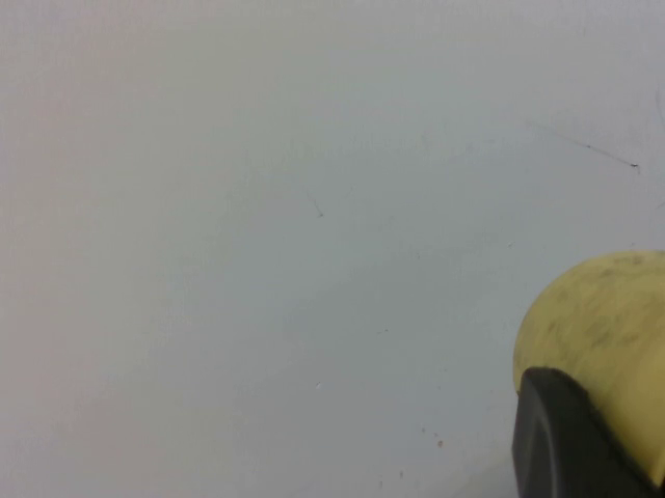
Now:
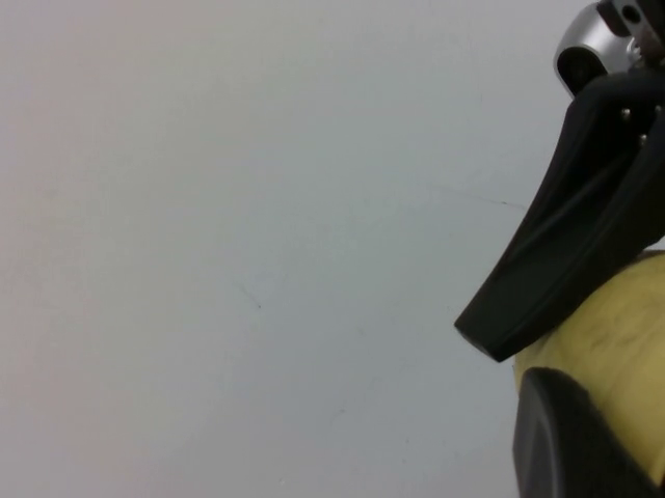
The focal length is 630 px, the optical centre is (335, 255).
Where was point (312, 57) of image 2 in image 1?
out of view
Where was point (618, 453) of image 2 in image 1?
on the gripper
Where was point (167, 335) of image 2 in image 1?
[244, 225]
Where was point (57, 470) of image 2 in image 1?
[126, 336]
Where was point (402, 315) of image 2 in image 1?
[477, 244]
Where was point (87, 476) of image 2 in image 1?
[153, 346]
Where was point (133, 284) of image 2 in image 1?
[218, 169]
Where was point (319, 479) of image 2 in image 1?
[369, 389]
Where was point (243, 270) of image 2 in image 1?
[326, 172]
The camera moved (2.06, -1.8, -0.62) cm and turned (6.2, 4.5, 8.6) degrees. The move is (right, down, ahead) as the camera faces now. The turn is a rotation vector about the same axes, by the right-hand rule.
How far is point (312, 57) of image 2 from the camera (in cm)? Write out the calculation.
In image 1: out of view, so can't triangulate
Depth by eye ≈ 49.2 cm
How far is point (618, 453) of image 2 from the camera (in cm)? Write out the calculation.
In image 1: it moves with the camera, so can't triangulate
Depth by eye ≈ 8.4 cm
